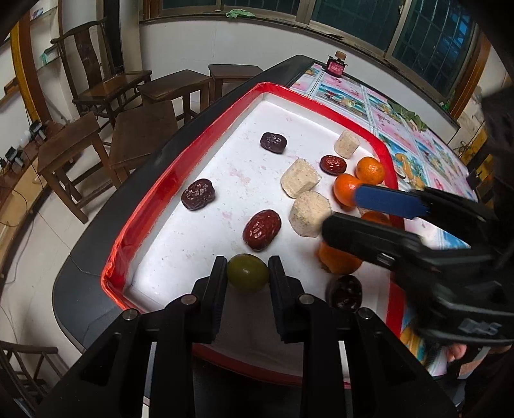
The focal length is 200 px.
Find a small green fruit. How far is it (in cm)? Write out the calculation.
Location: (247, 272)
Edge pixels: (247, 253), (247, 292)
Apparent size = 292 - 253 = 39 px
True size ≈ 2.3 cm
Distance from the camera = focal length * true size / apparent size = 200 * 2.3 / 39 = 11.8 cm
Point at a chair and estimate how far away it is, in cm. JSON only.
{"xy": [106, 84], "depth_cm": 87.3}
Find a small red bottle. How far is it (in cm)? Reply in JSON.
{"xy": [337, 66], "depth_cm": 44.8}
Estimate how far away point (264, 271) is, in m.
0.112
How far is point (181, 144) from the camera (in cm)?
20.0
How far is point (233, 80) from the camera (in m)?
1.038
